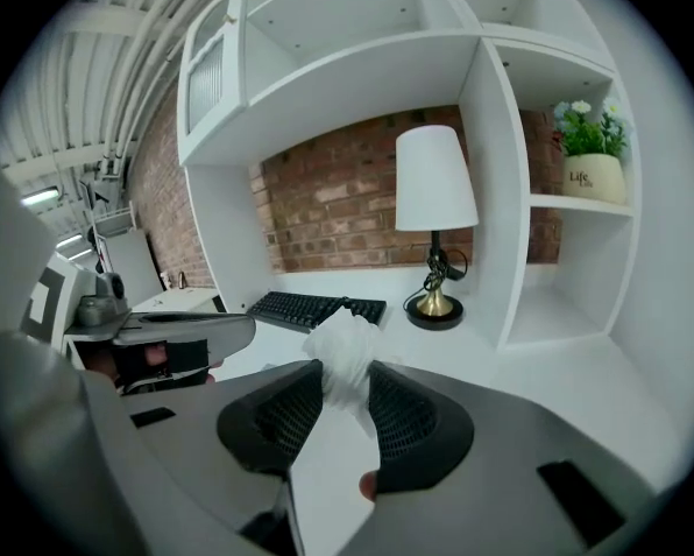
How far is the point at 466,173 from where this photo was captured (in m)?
0.23

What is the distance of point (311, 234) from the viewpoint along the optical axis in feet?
2.10

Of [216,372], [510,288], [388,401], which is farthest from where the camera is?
[216,372]

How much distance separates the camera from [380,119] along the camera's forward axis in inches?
15.97

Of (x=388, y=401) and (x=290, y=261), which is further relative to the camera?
(x=290, y=261)

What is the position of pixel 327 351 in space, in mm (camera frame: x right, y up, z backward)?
(-12, -48, -109)

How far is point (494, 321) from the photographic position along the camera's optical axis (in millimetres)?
264

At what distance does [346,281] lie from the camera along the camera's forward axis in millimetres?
569

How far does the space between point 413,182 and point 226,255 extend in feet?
1.80

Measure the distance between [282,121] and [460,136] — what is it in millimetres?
461

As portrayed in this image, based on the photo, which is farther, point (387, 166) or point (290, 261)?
point (290, 261)

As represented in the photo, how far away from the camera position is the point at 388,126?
408mm

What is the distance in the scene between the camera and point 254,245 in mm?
595

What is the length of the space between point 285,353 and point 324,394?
11.26 inches

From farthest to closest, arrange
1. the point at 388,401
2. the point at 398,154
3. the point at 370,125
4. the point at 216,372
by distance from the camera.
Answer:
the point at 370,125, the point at 216,372, the point at 398,154, the point at 388,401

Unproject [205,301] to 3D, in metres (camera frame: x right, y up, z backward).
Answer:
(-0.808, -0.134, -0.846)

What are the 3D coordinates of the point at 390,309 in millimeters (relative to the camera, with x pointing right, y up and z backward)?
(113, -81, -443)

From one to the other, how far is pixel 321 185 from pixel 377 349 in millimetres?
576

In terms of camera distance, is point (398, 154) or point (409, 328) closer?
point (398, 154)

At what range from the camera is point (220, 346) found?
10.5cm

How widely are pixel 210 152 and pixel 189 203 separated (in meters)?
0.87

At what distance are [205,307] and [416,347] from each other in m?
1.08

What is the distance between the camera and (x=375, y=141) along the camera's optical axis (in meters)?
0.44
